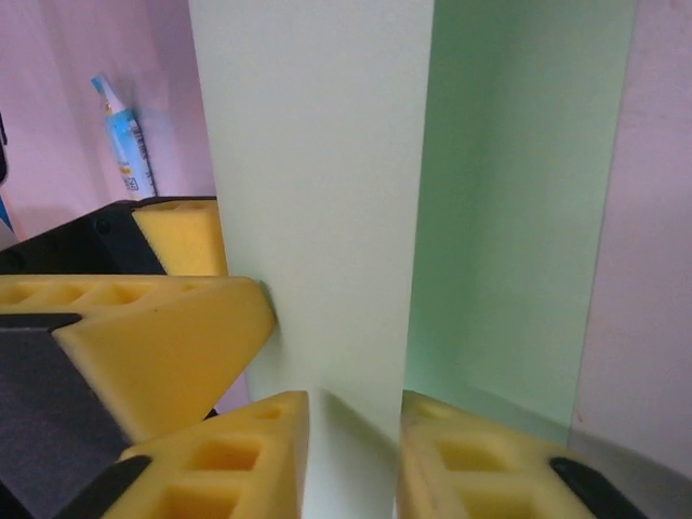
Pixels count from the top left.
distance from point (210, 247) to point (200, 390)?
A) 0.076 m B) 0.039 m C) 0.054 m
A
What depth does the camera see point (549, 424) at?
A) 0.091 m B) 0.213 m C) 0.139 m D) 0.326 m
A
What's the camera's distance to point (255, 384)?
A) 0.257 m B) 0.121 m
B
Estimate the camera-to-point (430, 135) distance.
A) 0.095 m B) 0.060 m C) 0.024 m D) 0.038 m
A
